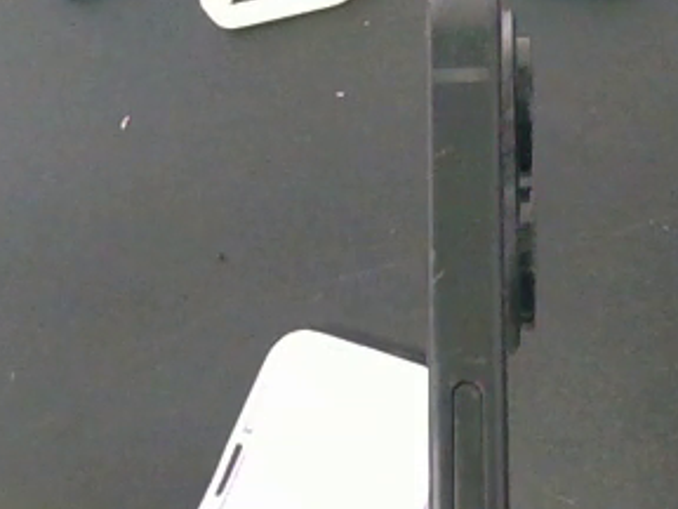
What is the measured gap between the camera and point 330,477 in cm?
29.6

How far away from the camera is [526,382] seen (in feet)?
0.91

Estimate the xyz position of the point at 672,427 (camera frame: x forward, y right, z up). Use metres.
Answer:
(0.249, 0.094, -0.049)

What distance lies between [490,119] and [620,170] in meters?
0.21

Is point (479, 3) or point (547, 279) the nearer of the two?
point (479, 3)

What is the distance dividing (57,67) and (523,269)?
0.41 meters

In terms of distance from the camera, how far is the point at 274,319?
338mm

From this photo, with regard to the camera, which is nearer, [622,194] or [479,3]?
[479,3]

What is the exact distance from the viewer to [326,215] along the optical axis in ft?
1.14

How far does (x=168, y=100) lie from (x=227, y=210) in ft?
0.24

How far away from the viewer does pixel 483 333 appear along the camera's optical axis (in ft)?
0.29

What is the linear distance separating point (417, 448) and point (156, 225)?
16.1cm

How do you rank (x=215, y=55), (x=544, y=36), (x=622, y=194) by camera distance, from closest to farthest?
1. (x=622, y=194)
2. (x=544, y=36)
3. (x=215, y=55)

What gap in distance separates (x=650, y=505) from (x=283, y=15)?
0.824 ft

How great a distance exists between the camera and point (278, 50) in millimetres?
396

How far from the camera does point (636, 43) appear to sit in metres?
0.31

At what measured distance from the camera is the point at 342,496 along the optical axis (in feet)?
0.95

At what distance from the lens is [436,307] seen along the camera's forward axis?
90mm

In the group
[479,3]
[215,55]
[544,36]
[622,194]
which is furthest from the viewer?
[215,55]

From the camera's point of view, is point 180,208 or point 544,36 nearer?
point 544,36

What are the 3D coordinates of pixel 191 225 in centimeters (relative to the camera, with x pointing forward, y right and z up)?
(37.9, -5.7, 1.1)

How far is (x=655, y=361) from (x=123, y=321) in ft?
0.69

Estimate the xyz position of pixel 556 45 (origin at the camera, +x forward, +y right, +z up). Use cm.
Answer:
(32.6, 7.7, 7.2)
